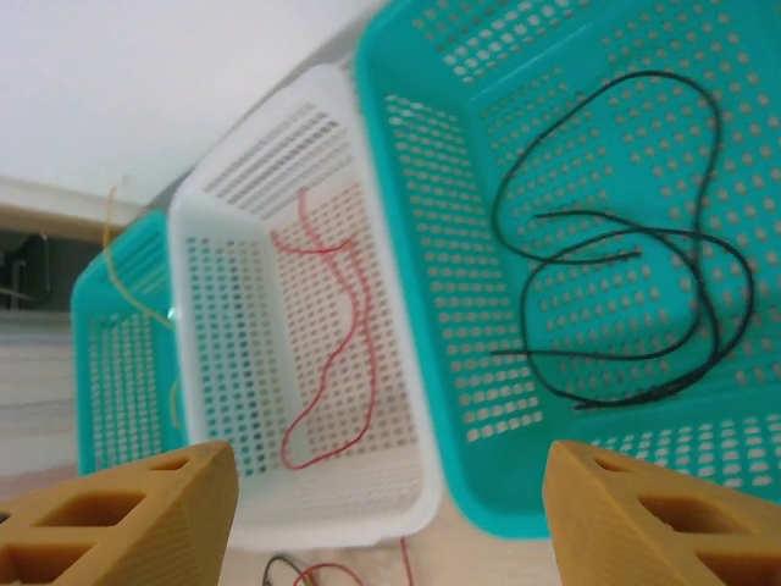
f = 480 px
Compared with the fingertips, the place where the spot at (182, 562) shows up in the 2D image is lower.
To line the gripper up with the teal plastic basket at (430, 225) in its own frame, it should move 26 mm right and 37 mm down.
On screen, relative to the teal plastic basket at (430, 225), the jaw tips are lower.
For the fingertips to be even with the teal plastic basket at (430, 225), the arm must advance 248 mm.
